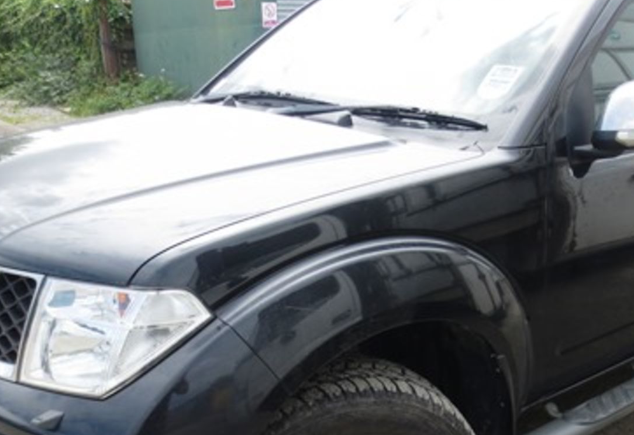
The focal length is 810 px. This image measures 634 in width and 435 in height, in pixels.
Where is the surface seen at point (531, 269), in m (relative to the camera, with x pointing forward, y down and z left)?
(2.31, 0.15, -0.63)

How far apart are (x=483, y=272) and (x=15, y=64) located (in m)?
17.9

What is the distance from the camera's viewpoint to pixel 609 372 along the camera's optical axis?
112 inches

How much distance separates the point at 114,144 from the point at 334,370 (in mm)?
1065

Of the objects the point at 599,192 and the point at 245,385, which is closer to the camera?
the point at 245,385

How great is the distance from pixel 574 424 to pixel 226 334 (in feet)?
4.50

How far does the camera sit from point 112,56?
49.2ft

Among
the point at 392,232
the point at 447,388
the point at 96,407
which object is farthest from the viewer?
the point at 447,388

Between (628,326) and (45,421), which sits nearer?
(45,421)

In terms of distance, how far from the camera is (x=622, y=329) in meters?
2.71

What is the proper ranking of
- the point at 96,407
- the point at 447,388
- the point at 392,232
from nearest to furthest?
1. the point at 96,407
2. the point at 392,232
3. the point at 447,388

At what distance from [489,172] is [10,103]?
15.9 metres

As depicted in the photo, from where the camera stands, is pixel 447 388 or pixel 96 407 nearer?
pixel 96 407

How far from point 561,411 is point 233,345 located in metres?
1.67

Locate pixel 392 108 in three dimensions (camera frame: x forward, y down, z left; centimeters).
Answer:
(260, -35, -24)

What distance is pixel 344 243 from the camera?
6.40 ft

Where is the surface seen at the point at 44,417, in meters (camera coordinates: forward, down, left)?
(1.75, 0.42, 0.57)

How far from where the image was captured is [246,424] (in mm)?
1764

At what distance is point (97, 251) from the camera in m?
1.82

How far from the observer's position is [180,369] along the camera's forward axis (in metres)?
1.71

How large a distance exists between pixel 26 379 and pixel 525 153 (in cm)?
141

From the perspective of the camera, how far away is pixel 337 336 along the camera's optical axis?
6.14ft

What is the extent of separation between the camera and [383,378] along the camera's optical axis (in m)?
2.05
